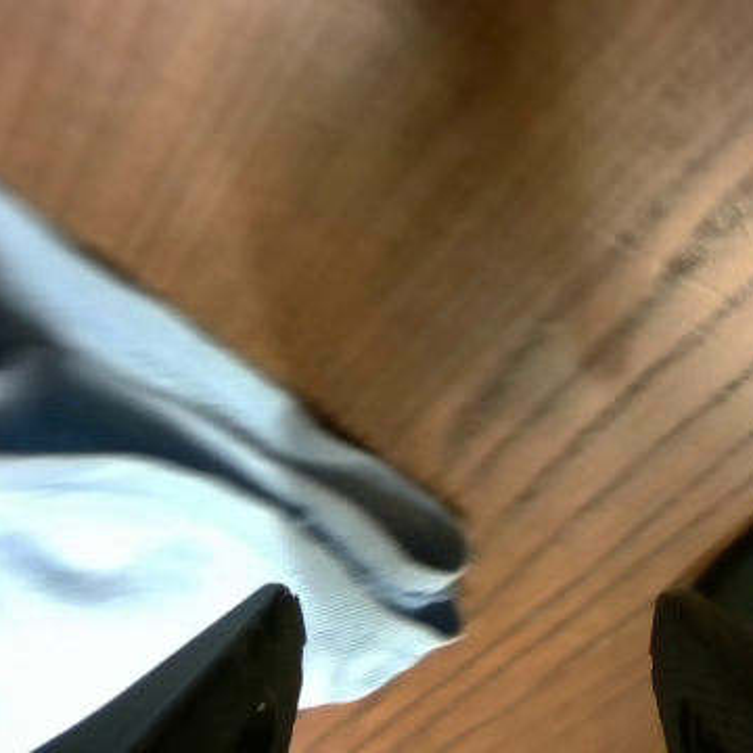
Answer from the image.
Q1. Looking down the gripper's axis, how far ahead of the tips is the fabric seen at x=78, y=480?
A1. Looks like 3.0 cm.

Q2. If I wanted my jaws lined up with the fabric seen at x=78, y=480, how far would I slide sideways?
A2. That's 7.1 cm to the left.

